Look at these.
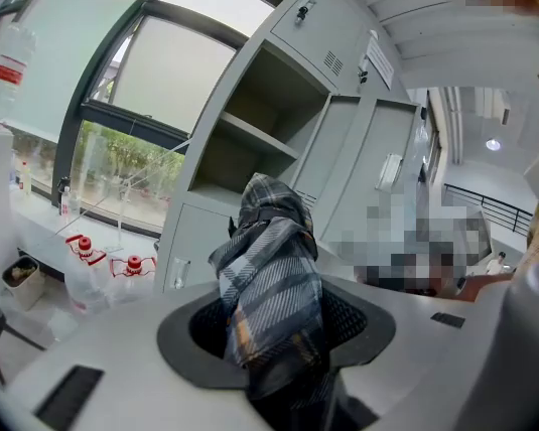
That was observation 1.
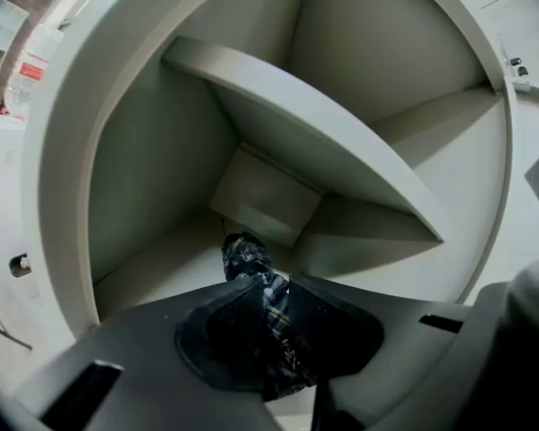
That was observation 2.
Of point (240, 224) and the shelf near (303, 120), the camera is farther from point (240, 224).
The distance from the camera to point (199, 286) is 18.0 cm.
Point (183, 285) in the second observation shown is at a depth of 16.7 cm.
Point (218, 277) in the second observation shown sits 21.6 cm from the camera.
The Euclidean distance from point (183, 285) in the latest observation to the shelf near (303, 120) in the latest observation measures 20.8 cm.
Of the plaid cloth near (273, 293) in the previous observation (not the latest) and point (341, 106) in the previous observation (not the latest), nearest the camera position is the plaid cloth near (273, 293) in the previous observation (not the latest).
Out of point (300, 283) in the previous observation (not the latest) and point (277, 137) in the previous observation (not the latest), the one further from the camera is point (277, 137) in the previous observation (not the latest).
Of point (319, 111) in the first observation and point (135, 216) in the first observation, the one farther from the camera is point (135, 216) in the first observation.
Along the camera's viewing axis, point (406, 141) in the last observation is 20.1 cm out.
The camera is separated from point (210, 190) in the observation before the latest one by 43.8 cm.
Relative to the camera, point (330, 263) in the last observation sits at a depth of 28.0 cm.
